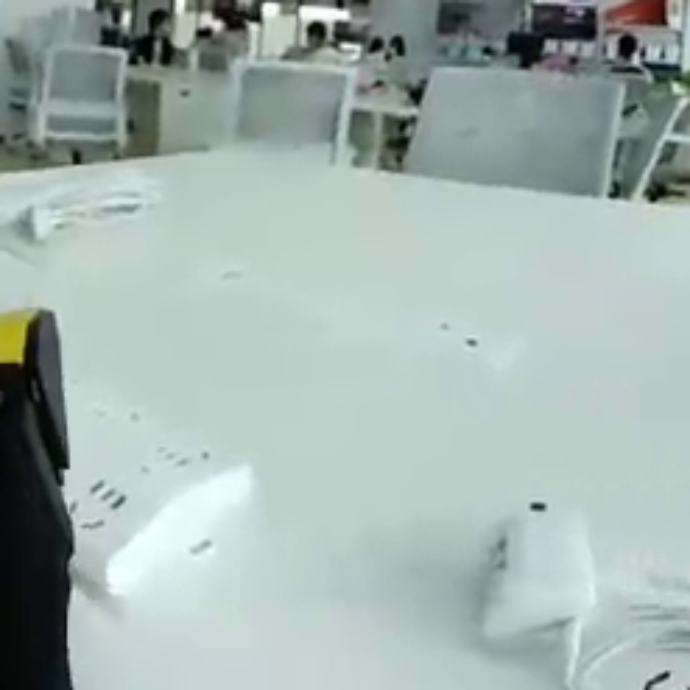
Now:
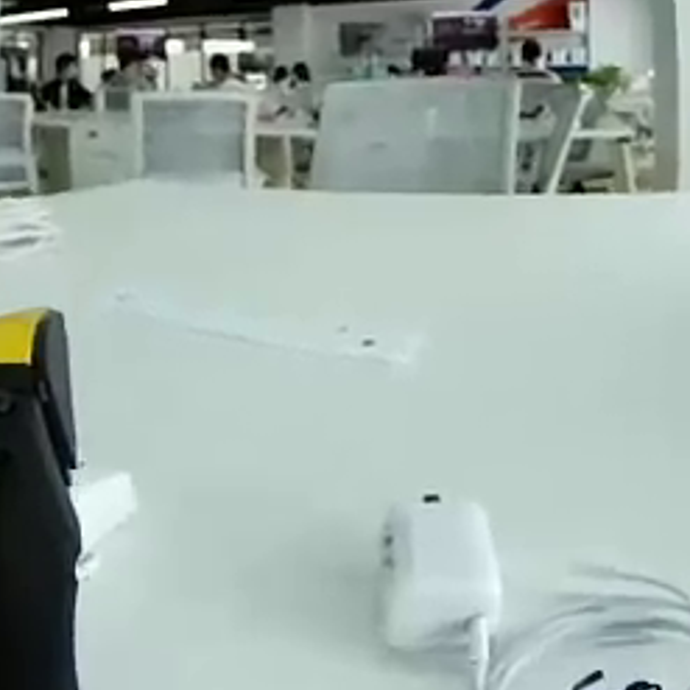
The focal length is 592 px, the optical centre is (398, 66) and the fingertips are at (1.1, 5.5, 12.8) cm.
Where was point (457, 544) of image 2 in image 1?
[561, 552]
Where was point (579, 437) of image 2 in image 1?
[664, 455]
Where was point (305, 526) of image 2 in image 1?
[412, 522]
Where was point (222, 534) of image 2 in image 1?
[333, 525]
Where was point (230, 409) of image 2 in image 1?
[339, 400]
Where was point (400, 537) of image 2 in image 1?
[514, 543]
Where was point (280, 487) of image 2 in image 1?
[389, 482]
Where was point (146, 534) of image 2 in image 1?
[261, 522]
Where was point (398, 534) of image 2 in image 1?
[511, 540]
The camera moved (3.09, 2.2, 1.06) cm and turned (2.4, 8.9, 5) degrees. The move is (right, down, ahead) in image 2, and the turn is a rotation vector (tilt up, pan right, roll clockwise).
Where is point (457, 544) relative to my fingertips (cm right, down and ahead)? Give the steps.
Same point in image 1: (561, 552)
Lens distortion: too large to triangulate
Depth by eye ≈ 13.8 cm
Right of the camera ≈ 1.8 cm
Down from the camera ≈ 14.8 cm
Offset = (right, down, depth) - fingertips = (1.8, 14.8, 13.8) - (1.1, 5.5, 12.8) = (0.7, 9.3, 1.0) cm
Between the fingers? no
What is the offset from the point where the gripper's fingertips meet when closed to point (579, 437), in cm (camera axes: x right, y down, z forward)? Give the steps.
Same point in image 1: (664, 455)
Lens distortion: too large to triangulate
Depth by eye ≈ 25.0 cm
Right of the camera ≈ 9.3 cm
Down from the camera ≈ 19.0 cm
Offset = (right, down, depth) - fingertips = (9.3, 19.0, 25.0) - (1.1, 5.5, 12.8) = (8.2, 13.5, 12.2) cm
Between the fingers? no
